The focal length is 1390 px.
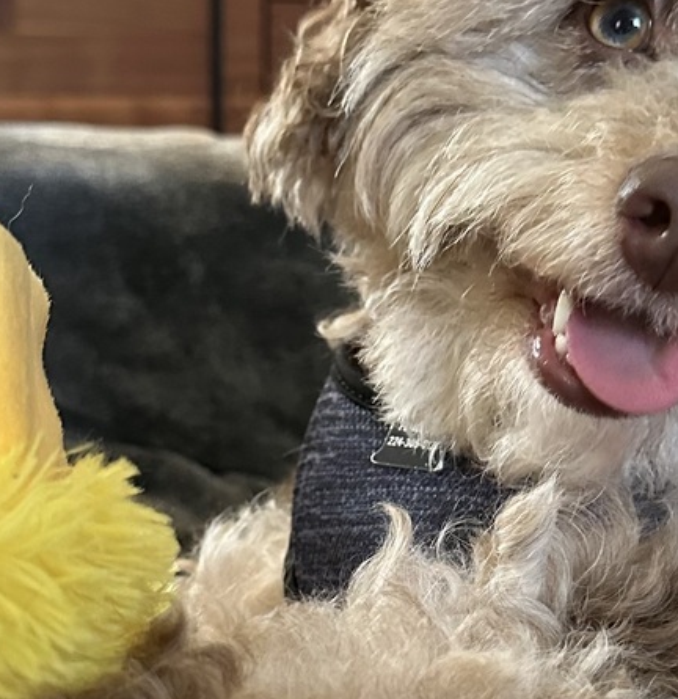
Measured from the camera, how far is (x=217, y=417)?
1685 millimetres

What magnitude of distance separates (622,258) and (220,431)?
93 centimetres

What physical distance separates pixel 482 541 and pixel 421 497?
16 centimetres

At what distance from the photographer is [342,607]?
79 centimetres

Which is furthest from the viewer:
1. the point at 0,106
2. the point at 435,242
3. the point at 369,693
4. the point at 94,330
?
the point at 0,106

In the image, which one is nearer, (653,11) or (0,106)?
(653,11)

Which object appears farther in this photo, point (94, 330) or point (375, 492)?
point (94, 330)

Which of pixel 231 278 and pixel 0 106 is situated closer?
pixel 231 278

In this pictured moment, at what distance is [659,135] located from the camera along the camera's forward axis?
0.87 m

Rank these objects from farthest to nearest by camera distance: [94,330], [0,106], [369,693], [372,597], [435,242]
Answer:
1. [0,106]
2. [94,330]
3. [435,242]
4. [372,597]
5. [369,693]

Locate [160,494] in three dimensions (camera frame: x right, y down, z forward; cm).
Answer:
(-21, 17, 163)

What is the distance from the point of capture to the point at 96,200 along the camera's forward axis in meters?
1.60

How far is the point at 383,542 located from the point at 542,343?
17 cm

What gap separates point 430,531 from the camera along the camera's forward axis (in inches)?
36.8

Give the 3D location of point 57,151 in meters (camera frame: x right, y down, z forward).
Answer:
(-0.33, -0.23, 1.63)

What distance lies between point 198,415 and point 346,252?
569mm

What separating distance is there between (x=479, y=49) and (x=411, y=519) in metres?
0.34

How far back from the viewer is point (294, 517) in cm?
105

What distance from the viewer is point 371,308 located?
3.56 ft

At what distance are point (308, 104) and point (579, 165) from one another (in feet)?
0.99

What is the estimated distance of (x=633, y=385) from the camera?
2.88 feet

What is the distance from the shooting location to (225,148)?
169 centimetres

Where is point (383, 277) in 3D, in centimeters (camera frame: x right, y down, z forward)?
(3, -6, 107)
